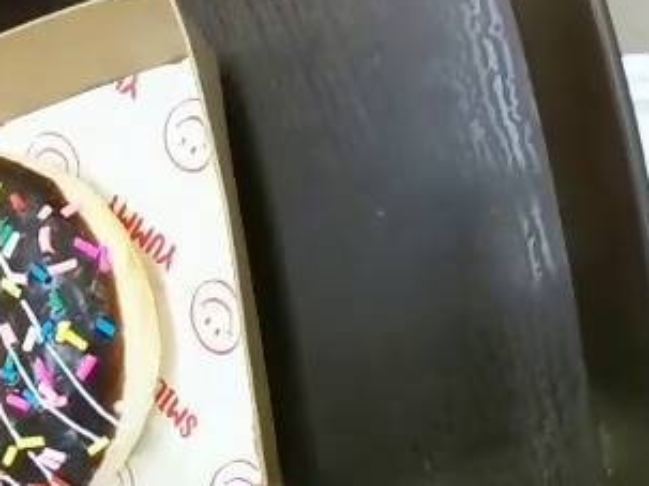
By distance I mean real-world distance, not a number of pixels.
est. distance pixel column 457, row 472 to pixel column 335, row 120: 0.087 metres
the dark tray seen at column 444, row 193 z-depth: 0.171 metres
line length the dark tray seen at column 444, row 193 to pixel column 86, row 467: 0.101 metres
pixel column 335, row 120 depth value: 0.176 metres
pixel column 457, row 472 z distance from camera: 0.177 metres
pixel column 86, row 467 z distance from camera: 0.164 metres
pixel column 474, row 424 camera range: 0.174 metres
